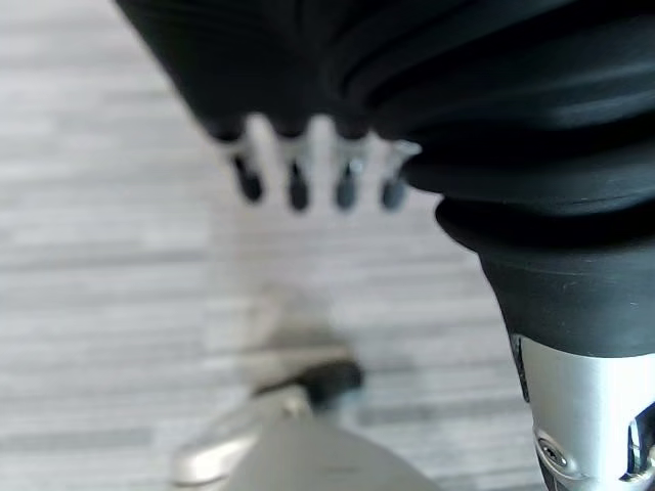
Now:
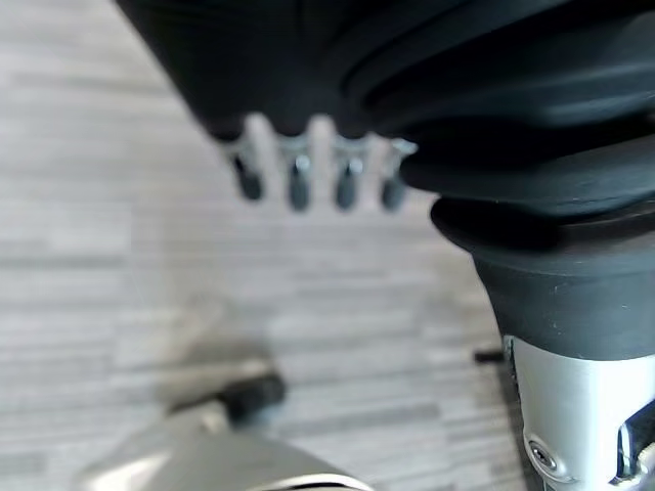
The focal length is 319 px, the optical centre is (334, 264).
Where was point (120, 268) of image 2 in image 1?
[203, 261]
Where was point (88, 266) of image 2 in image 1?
[176, 260]
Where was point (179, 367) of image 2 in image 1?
[261, 352]
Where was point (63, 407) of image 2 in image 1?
[164, 388]
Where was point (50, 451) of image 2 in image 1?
[154, 428]
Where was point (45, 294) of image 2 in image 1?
[143, 286]
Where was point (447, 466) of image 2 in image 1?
hidden
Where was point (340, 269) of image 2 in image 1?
[410, 253]
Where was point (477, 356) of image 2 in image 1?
hidden
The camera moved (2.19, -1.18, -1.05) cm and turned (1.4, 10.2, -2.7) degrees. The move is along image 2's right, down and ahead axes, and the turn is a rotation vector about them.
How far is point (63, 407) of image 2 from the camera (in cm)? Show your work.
In image 1: (164, 388)
Lens distortion: small
Corrected for the turn = (164, 388) rotated by (-1.4, -10.2, 2.7) degrees = (73, 403)
Shift in x = 73 - 63 = 10 px
Pixels from centre = 73 - 334 = -261 px
Depth = (focal length * move right - pixels from centre * move ahead) / shift = (319 * 2.19 - (-261) * (-1.05)) / 10 = (698.61 - 274.05) / 10 = 424.56 / 10 = 42.5 cm
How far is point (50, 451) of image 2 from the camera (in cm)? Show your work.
In image 1: (154, 428)
Lens distortion: small
Corrected for the turn = (154, 428) rotated by (-1.4, -10.2, 2.7) degrees = (57, 450)
Shift in x = 57 - 50 = 7 px, too small to triangulate
Estimated depth ~ 41.4 cm
